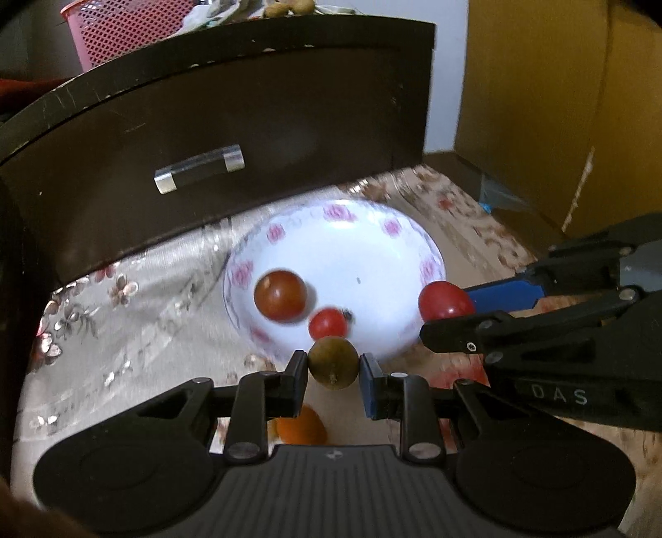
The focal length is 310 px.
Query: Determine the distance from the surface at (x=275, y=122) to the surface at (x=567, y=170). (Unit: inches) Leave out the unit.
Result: 25.0
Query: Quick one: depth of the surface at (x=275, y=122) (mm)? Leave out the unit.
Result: 270
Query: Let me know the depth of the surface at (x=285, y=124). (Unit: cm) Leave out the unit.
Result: 27.5
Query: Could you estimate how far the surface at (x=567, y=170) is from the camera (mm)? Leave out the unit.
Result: 506
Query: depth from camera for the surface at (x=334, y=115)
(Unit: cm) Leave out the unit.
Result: 28.7
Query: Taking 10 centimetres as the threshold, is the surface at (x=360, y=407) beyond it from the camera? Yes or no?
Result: Yes.
